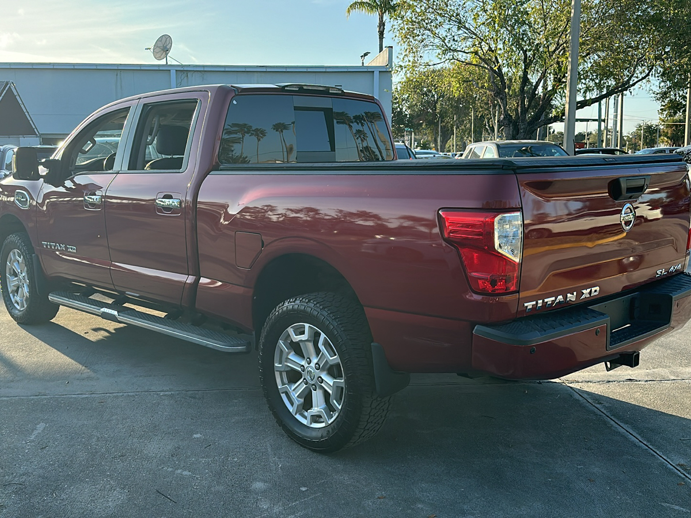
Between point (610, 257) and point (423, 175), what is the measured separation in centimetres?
104

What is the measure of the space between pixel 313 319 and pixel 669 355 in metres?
3.29

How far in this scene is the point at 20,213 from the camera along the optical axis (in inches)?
236

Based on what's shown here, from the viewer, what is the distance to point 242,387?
481 cm

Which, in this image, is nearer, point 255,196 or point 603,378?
point 255,196

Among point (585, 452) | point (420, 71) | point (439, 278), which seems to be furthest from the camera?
point (420, 71)

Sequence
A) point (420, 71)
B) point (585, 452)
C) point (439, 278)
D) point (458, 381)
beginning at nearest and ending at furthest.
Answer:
1. point (439, 278)
2. point (585, 452)
3. point (458, 381)
4. point (420, 71)

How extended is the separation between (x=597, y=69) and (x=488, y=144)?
1236cm

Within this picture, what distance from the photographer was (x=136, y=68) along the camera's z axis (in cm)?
2808

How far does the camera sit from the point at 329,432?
11.9ft

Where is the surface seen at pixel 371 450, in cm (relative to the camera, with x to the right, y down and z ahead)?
(14, 102, 382)

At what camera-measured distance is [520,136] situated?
3060 centimetres

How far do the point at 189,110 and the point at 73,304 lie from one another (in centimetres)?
187

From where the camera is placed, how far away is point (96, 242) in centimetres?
516

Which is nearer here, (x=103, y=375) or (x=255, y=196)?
(x=255, y=196)

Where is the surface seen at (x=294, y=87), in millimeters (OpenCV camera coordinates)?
(-347, -1168, 4824)

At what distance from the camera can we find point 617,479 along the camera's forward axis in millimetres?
3497

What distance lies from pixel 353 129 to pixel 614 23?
23524 mm

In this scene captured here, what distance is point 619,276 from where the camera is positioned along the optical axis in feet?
11.7

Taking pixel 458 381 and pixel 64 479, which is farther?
pixel 458 381

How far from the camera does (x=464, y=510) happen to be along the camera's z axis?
3184 mm

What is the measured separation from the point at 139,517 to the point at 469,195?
1985mm

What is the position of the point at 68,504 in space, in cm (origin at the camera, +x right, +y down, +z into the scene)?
(-126, 111, 317)
